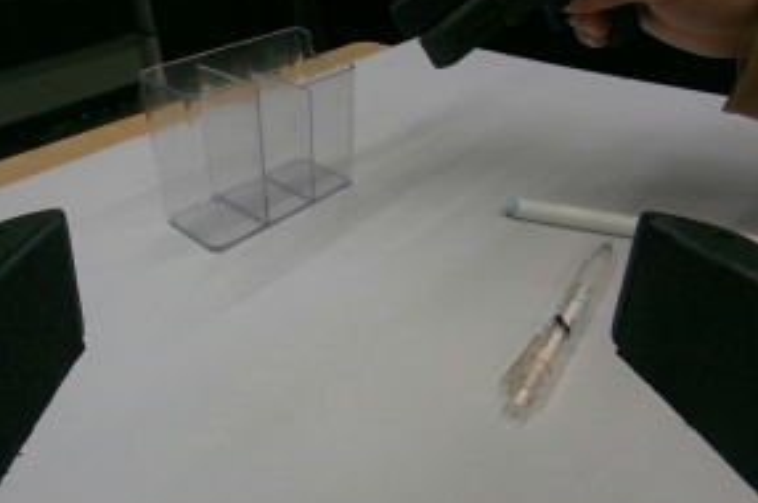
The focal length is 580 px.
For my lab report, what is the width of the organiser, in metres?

0.134 m

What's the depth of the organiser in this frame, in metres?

0.346 m

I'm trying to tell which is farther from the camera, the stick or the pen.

The stick

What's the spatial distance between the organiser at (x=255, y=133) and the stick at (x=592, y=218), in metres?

0.213 m

